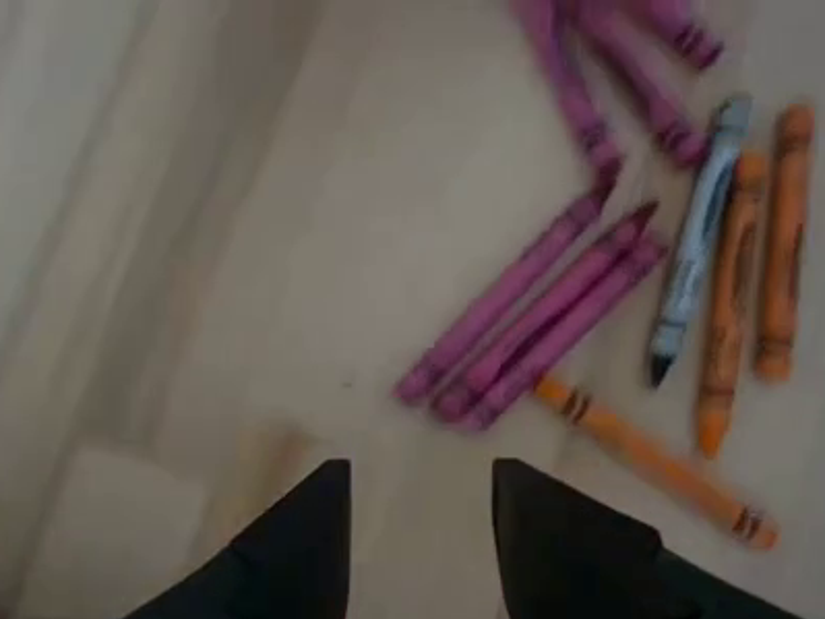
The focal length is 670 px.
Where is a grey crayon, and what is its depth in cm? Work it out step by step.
Location: (695, 241)
Endpoints: (656, 386), (738, 95)
Apparent size = √((738 − 656)² + (386 − 95)²) = 302 px
Physical size ≈ 9.2 cm
Distance from the camera = focal length × physical size / apparent size = 670 × 9.2 / 302 = 20.4 cm
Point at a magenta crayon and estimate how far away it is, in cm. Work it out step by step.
Location: (600, 257)
Endpoints: (438, 416), (655, 203)
Apparent size = √((655 − 438)² + (416 − 203)²) = 304 px
Physical size ≈ 9.2 cm
Distance from the camera = focal length × physical size / apparent size = 670 × 9.2 / 304 = 20.3 cm
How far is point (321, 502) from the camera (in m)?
0.086
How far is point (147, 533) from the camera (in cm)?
19.7
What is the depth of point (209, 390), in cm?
19.9
